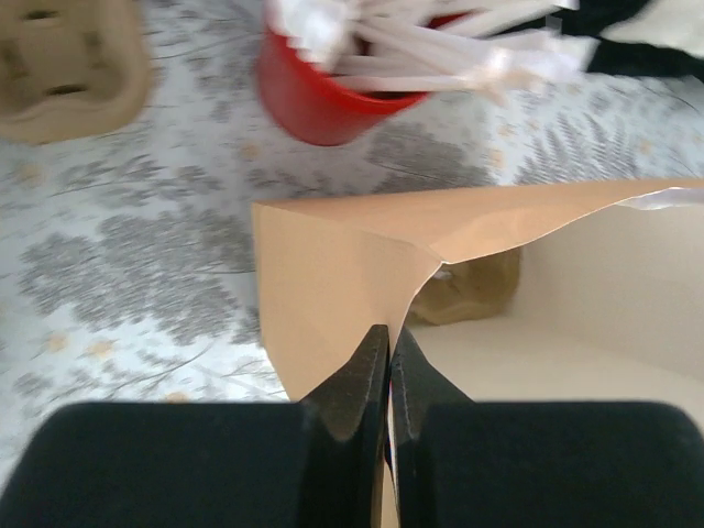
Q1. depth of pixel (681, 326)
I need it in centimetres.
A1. 24.7

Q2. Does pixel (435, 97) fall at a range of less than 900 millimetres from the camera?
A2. yep

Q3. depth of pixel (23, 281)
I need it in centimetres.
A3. 34.7

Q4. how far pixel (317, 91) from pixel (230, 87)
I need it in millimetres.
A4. 145

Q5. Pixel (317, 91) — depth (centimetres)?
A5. 25.0

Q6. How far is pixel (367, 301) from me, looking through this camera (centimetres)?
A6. 15.7

